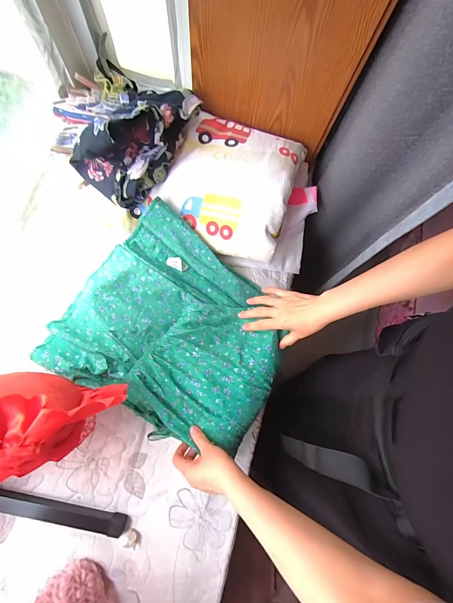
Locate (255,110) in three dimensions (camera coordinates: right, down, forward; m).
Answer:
(0.060, -0.395, 0.618)

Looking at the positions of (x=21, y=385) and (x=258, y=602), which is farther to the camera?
(x=258, y=602)

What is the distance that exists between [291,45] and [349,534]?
75.6 centimetres

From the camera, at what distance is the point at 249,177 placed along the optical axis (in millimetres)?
572

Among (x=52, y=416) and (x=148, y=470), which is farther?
(x=148, y=470)

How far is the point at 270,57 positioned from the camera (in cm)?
51.9

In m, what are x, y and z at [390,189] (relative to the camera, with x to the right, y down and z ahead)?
(0.326, -0.223, 0.595)

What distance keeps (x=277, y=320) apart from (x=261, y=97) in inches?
17.31

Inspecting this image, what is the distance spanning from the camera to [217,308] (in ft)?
1.957

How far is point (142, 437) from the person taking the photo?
1.840 ft

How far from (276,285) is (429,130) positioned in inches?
14.40

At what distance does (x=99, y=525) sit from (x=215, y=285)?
0.478m

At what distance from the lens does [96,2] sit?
574mm

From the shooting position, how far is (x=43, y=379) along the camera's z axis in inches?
17.25

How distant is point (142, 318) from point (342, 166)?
49.2cm

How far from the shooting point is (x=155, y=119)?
21.89 inches

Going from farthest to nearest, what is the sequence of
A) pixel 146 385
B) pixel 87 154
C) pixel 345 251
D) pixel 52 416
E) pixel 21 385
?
pixel 345 251
pixel 87 154
pixel 146 385
pixel 21 385
pixel 52 416

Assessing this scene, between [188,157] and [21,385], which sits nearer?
[21,385]

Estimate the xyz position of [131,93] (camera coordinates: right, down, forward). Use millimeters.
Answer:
(-216, -472, 678)

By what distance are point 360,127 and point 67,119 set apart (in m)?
0.615

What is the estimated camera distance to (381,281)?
42.1 centimetres

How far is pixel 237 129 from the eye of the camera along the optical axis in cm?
62.9

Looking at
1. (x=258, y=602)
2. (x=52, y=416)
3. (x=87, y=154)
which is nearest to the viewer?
(x=52, y=416)
